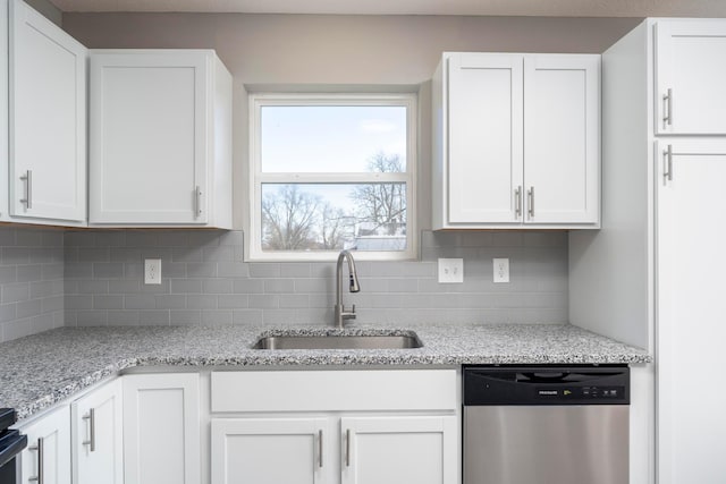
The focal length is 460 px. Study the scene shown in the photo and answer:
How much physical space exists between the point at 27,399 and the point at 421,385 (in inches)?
47.6

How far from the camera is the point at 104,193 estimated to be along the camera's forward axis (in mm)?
1989

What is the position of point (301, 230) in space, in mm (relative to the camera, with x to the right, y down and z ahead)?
(-334, -61, 2477)

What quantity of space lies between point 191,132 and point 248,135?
45 centimetres

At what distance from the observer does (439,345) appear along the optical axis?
73.1 inches

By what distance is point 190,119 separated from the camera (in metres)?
2.00

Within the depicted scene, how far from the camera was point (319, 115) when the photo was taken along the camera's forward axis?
2492 mm

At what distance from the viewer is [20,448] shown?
3.51 ft

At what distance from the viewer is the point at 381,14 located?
7.74ft

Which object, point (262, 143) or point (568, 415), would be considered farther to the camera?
point (262, 143)

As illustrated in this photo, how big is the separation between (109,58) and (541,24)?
6.88ft

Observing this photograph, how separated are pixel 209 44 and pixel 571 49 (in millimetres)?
1870

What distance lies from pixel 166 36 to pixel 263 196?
94 centimetres

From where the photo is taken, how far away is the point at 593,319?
6.92ft

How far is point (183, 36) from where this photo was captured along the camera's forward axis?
7.71 ft

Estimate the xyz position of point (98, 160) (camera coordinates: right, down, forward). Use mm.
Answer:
(-1145, -353, 1983)

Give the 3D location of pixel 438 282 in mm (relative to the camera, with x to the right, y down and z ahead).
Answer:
(391, 212, 2379)

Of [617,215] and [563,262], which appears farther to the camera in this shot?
[563,262]

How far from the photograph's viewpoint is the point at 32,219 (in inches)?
64.5

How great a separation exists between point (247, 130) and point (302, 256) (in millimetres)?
717

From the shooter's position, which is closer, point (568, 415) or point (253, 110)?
point (568, 415)
